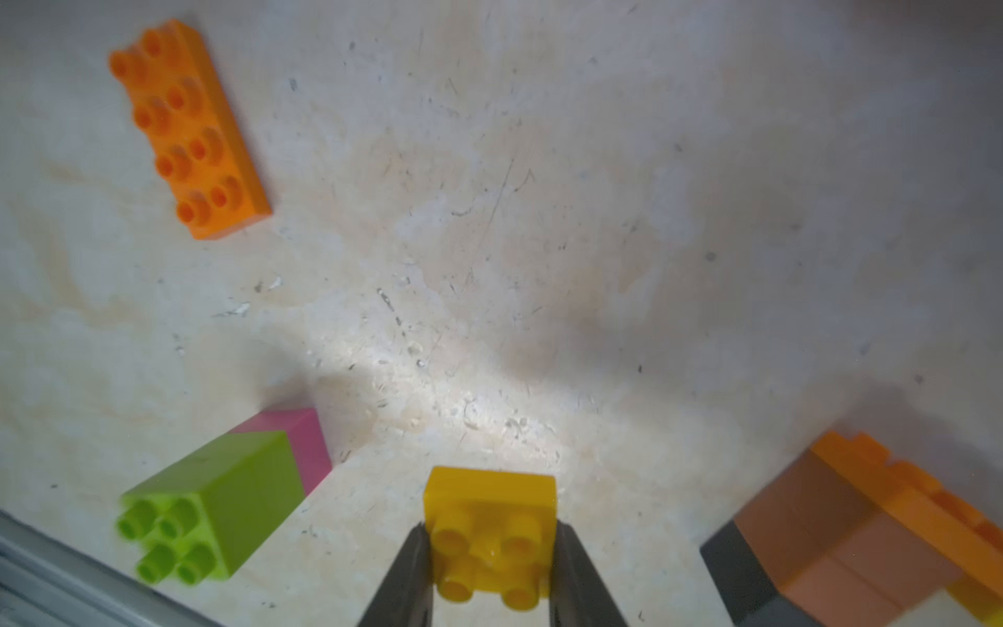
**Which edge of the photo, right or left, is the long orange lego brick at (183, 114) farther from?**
Right

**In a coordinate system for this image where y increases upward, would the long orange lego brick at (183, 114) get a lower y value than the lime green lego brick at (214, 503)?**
No

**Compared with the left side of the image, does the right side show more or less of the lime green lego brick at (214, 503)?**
Less

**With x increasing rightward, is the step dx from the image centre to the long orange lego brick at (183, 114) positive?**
No

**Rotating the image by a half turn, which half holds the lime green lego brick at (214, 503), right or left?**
Right

